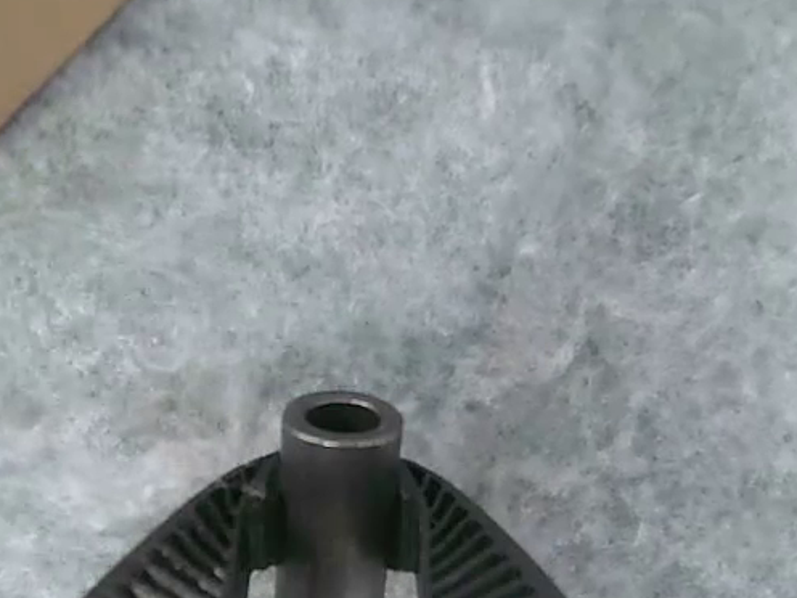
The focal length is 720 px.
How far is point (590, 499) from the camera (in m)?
0.149
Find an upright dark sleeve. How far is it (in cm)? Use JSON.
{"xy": [338, 460], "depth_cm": 11.0}
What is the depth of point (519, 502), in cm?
14.8
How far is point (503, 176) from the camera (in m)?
0.149
